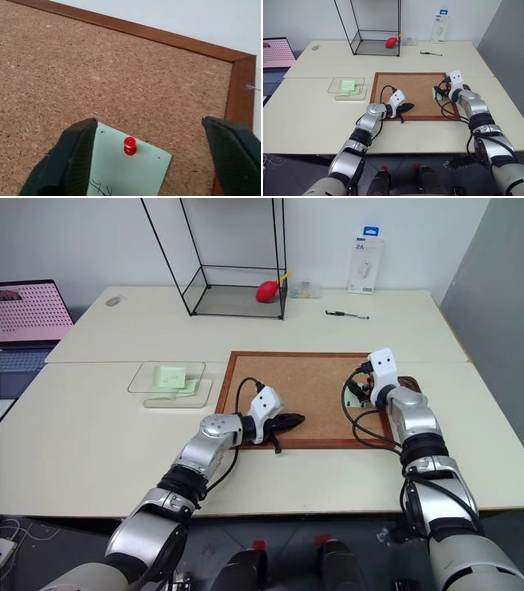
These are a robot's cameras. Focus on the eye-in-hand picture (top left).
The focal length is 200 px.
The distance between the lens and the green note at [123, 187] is 10 centimeters.
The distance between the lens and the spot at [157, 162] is 11 centimeters.
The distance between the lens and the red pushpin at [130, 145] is 11 centimeters.
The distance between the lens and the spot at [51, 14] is 20 centimeters.
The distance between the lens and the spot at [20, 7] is 20 centimeters.
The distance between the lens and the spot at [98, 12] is 21 centimeters.
